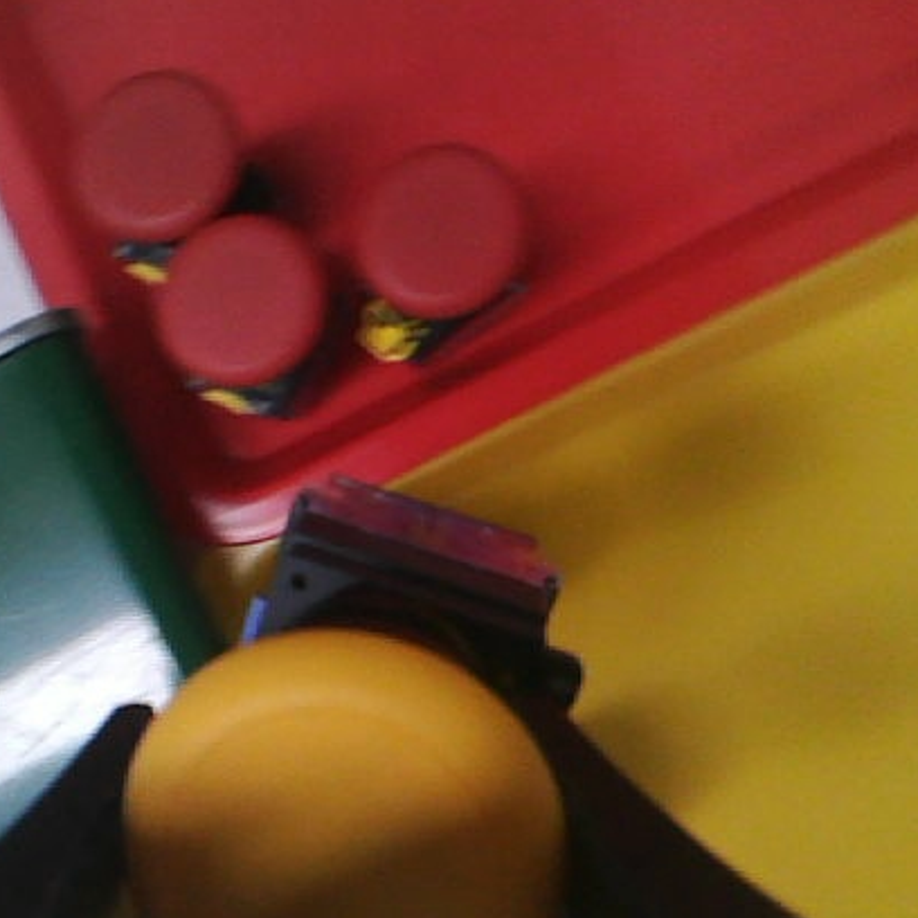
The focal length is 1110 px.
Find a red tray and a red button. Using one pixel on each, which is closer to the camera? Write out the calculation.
Red tray: at (707, 131), depth: about 31.5 cm
Red button: at (444, 217), depth: about 24.2 cm
Comparison: 24.2 < 31.5
Closer: red button
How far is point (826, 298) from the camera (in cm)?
30.9
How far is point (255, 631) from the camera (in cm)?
13.1
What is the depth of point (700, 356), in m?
0.31
